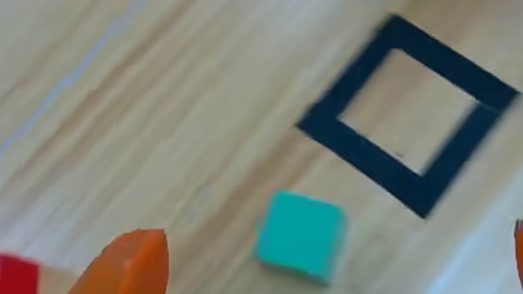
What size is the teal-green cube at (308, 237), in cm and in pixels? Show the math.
Physical size ~ 4.4 cm
Edges: (262, 224), (339, 246)
Size in the image = sqrt((339 - 262)**2 + (246 - 224)**2) = 80 px
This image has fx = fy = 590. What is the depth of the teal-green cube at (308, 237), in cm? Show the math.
Distance = focal length * physical size / size in the image = 590 * 4.4 / 80 = 32.5 cm
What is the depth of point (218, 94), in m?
0.39
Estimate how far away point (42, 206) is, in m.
0.39
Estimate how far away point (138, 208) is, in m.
0.38
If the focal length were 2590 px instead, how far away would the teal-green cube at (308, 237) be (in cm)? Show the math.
Distance = focal length * physical size / size in the image = 2590 * 4.4 / 80 = 142.5 cm
